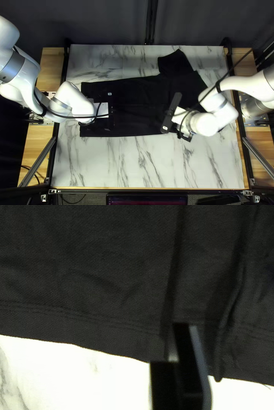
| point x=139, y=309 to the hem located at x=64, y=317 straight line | 4.4 cm. |
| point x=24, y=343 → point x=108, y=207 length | 10.8 cm. |
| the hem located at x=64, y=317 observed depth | 24.0 cm. |
